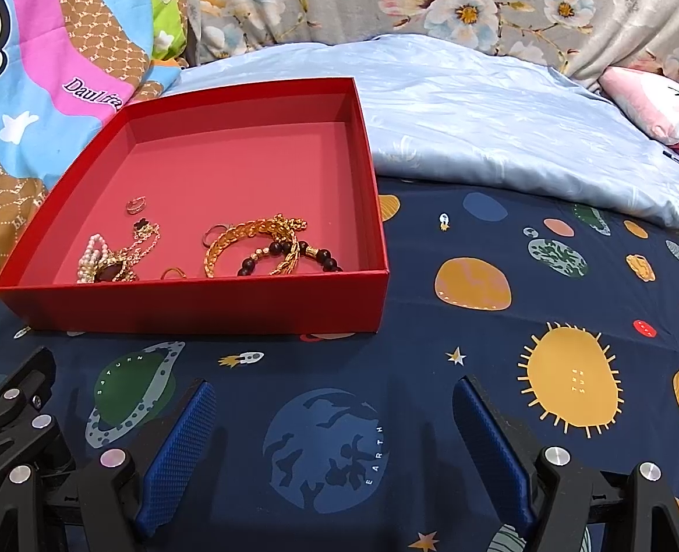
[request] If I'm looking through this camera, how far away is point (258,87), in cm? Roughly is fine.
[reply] around 30 centimeters
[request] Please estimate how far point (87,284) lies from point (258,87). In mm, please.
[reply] around 242 millimeters
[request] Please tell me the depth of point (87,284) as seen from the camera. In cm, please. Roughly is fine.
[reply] around 15 centimeters
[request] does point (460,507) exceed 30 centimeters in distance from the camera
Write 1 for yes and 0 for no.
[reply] 0
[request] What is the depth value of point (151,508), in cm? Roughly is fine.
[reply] around 6 centimeters
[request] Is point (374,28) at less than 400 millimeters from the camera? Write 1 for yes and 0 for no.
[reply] 0
